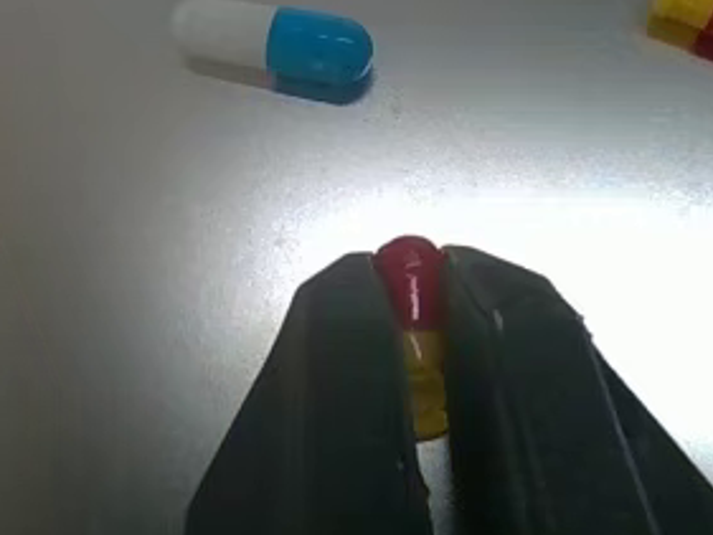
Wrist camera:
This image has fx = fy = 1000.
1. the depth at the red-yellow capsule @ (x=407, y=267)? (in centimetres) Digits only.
10.1
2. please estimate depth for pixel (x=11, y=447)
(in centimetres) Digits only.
10.8
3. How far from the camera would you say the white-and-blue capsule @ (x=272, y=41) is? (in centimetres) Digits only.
11.1
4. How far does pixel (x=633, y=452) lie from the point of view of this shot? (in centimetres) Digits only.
7.0
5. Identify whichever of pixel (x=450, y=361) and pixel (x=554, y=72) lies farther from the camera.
pixel (x=554, y=72)
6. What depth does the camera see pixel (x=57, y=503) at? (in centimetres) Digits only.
10.5
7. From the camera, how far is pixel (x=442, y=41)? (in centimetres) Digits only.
11.9
